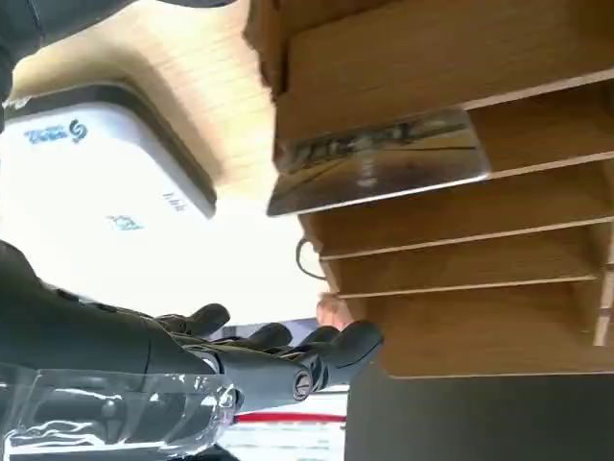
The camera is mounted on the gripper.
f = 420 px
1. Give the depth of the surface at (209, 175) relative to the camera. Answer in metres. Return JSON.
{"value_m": 0.30}
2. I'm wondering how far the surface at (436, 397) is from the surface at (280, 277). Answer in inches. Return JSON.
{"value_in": 10}
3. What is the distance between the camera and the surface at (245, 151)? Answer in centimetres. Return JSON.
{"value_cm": 28}
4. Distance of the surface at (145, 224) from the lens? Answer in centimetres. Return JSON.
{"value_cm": 30}
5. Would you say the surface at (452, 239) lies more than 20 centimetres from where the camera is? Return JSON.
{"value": false}
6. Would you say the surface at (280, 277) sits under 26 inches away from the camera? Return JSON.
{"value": true}
